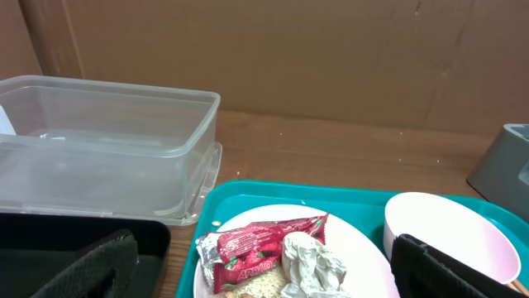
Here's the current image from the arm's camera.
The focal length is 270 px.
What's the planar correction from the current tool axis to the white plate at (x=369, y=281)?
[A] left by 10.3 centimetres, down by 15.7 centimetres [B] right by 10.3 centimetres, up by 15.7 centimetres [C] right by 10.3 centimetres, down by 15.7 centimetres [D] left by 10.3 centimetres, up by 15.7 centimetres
C
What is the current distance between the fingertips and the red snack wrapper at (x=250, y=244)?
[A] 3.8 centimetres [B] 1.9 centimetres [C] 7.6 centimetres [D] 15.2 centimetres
D
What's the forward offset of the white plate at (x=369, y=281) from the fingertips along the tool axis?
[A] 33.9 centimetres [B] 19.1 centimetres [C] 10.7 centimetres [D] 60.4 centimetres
C
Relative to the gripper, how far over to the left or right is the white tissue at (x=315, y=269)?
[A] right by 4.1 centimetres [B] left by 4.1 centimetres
A
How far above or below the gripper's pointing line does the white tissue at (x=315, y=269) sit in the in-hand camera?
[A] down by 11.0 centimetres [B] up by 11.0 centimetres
A
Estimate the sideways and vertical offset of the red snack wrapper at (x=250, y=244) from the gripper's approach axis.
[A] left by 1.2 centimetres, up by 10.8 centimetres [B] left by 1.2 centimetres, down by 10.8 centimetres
B
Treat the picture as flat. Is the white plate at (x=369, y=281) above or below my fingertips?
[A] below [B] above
A
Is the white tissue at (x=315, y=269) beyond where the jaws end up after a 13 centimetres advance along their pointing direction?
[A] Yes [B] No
B
